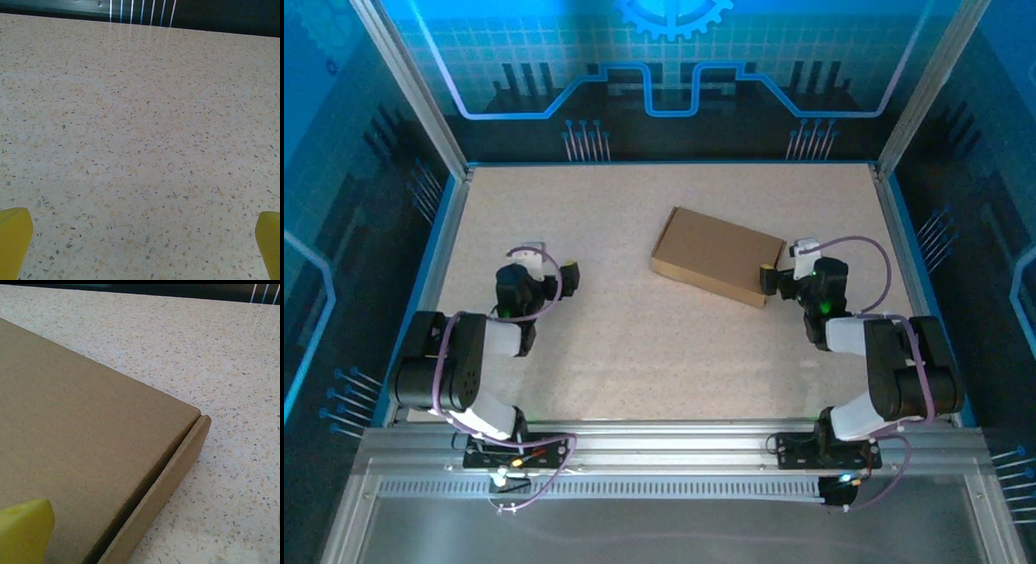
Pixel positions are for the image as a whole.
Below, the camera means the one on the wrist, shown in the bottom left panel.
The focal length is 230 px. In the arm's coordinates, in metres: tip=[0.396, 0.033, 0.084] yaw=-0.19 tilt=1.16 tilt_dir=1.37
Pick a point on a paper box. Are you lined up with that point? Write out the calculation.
Paper box: at (62, 441)
Going straight down, the gripper lands at: (164, 550)
Gap right in the picture ≈ -0.060 m
Gap up in the picture ≈ 0.047 m
Picture right, in the arm's axes = (cos(yaw), sin(yaw)) = (cos(-0.19), sin(-0.19)) = (0.982, -0.189)
Picture up, in the arm's axes = (-sin(yaw), cos(yaw)) = (0.189, 0.982)
Move = gap right × picture right + gap up × picture up = -0.060 × (0.982, -0.189) + 0.047 × (0.189, 0.982) = (-0.050, 0.057) m
Target = tip + move = (0.396, 0.033) + (-0.050, 0.057) = (0.346, 0.090) m
Length of the move = √((-0.050)² + 0.057²) = 0.076 m
Lined up (within 0.02 m)? 0.076 ≥ 0.02, so no
